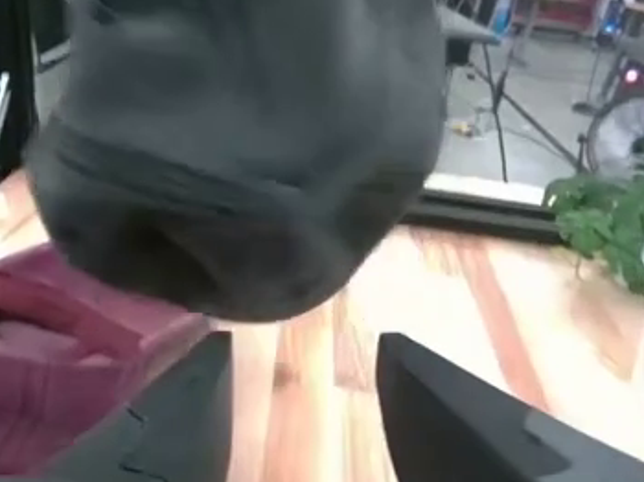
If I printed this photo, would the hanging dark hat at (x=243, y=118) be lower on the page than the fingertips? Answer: No.
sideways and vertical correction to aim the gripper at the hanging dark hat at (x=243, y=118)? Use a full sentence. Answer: The sideways and vertical offset from the gripper's axis to the hanging dark hat at (x=243, y=118) is 12 mm to the left and 35 mm up.
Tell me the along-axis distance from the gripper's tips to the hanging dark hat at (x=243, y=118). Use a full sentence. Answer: Along the tool axis, the hanging dark hat at (x=243, y=118) sits beyond the tool tip by 48 mm.
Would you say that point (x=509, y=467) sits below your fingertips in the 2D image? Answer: Yes.
